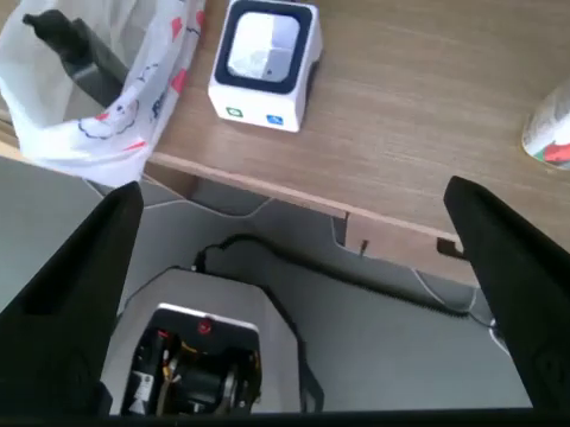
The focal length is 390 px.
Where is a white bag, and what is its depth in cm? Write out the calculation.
Pixel: (92, 142)
Opposite edges: (1, 93), (179, 93)
Apparent span = 179 − 1 = 178 px
Actual span ≈ 18.2 cm
Distance = focal length × actual span / apparent span = 390 × 18.2 / 178 = 39.9 cm
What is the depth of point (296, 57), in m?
0.37
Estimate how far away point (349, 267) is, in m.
1.10
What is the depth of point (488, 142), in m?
0.39
